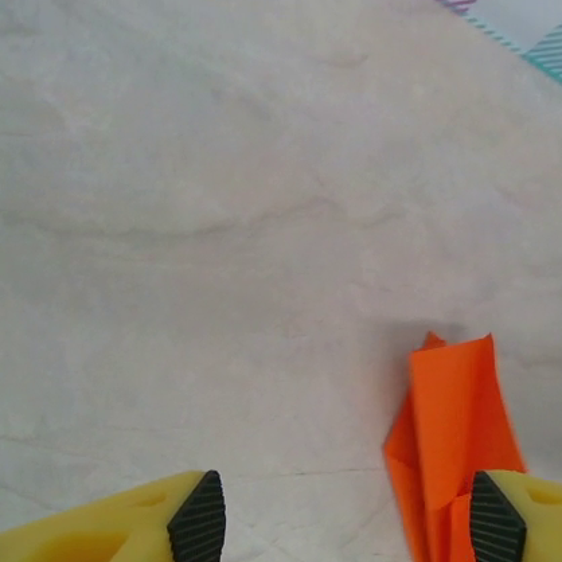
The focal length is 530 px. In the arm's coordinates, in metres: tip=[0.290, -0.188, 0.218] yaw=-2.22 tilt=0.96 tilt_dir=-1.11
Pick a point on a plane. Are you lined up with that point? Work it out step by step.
Plane: pixel (453, 425)
Where the gripper would land if lowered vertically: (124, 503)
Gap right in the picture ≈ 0.184 m
Gap up in the picture ≈ 0.044 m
Picture right, in the arm's axes = (cos(yaw), sin(yaw)) = (cos(-2.22), sin(-2.22)) = (-0.605, -0.797)
Picture up, in the arm's axes = (-sin(yaw), cos(yaw)) = (0.797, -0.605)
Move = gap right × picture right + gap up × picture up = 0.184 × (-0.605, -0.797) + 0.044 × (0.797, -0.605) = (-0.076, -0.173) m
Goal = tip + move = (0.290, -0.188) + (-0.076, -0.173) = (0.214, -0.361) m
Length of the move = √((-0.076)² + (-0.173)²) = 0.189 m
Lined up (within 0.02 m)? 0.189 ≥ 0.02, so no
